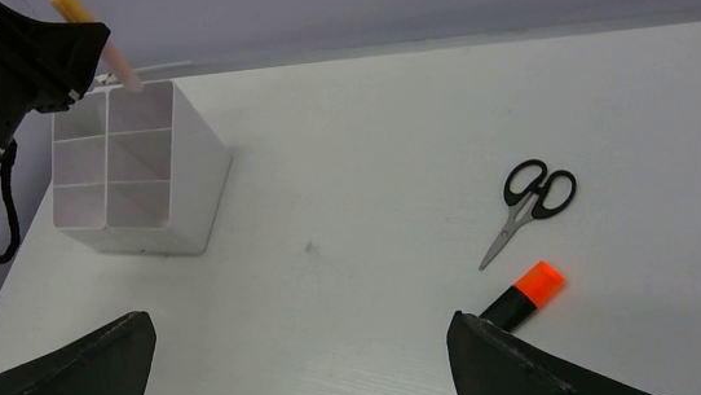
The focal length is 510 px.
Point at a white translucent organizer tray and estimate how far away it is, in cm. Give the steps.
Position in the image: (139, 163)
Endpoints: (54, 165), (228, 168)
Span in pixels = √((228 − 54)² + (168 − 165)²) = 174 px
True span ≈ 21.8 cm
Distance = focal length × true span ÷ span in pixels = 510 × 21.8 ÷ 174 = 63.9 cm
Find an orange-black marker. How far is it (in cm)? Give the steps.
Position in the image: (538, 286)
Endpoints: (512, 285), (535, 311)
Span in pixels = √((535 − 512)² + (311 − 285)²) = 35 px
True span ≈ 2.7 cm
Distance = focal length × true span ÷ span in pixels = 510 × 2.7 ÷ 35 = 39.3 cm
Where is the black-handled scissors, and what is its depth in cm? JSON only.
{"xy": [538, 189], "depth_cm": 45.8}
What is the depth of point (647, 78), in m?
0.46
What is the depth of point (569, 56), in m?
0.50
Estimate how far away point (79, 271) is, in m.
0.68
